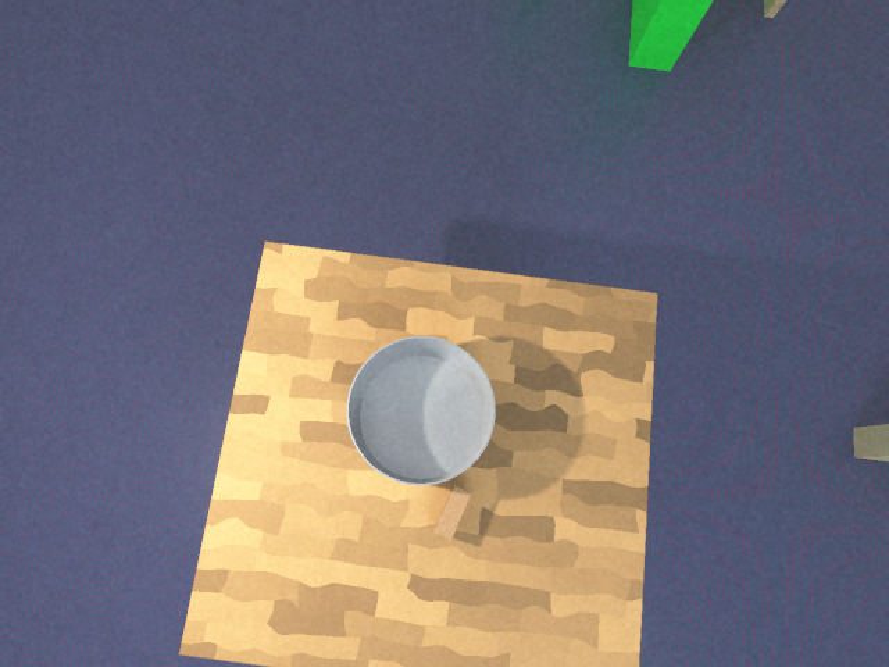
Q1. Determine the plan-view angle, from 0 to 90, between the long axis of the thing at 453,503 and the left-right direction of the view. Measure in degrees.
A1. About 66°.

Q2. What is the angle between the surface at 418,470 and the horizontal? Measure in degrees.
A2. About 1°.

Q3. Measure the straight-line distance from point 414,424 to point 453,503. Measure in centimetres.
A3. About 15 centimeters.

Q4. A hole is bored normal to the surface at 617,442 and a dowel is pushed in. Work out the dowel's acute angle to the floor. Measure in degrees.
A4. About 90°.

